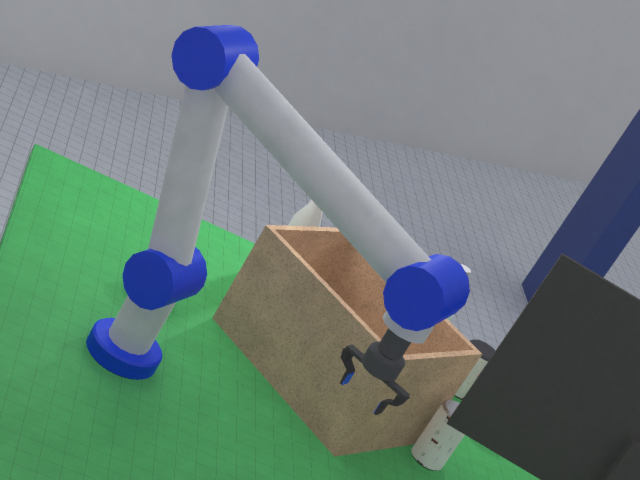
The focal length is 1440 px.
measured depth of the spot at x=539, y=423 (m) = 2.53
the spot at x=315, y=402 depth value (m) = 2.55
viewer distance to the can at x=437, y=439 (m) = 2.62
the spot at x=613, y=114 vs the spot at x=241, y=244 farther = spot at x=613, y=114
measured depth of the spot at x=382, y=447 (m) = 2.62
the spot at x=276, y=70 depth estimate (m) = 5.74
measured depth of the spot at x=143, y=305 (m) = 2.35
